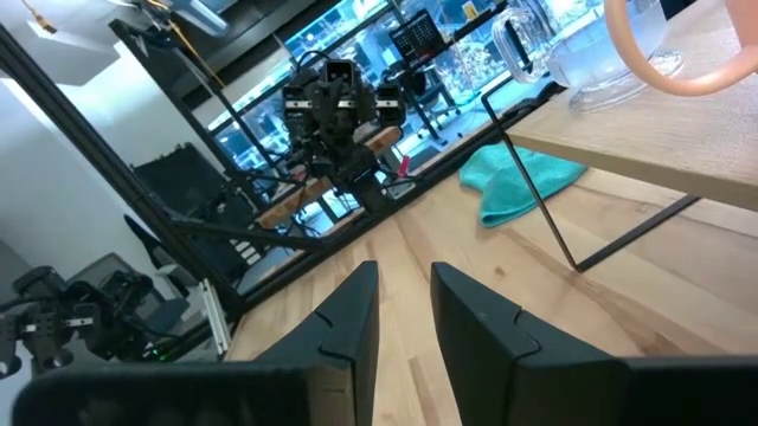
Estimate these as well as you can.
1. How far is the orange mug from where the fingertips are? Measure in cm. Just the number.
13
